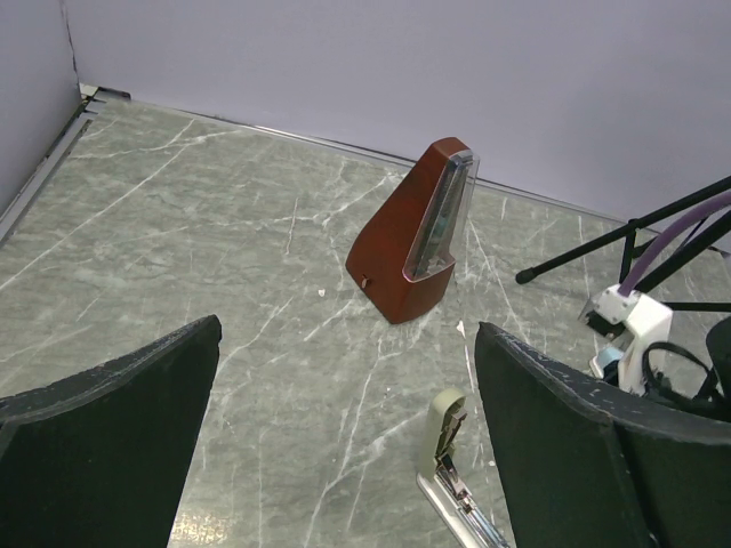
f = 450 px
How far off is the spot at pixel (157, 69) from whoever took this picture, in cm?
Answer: 62.7
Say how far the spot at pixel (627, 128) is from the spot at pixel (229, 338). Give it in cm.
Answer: 67.9
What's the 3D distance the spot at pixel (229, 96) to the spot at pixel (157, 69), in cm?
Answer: 10.2
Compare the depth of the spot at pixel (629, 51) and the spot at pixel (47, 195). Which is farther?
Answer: spot at pixel (629, 51)
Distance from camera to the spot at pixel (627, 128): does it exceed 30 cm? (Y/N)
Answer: Y
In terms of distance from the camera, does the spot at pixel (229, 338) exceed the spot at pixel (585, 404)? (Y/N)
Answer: Y
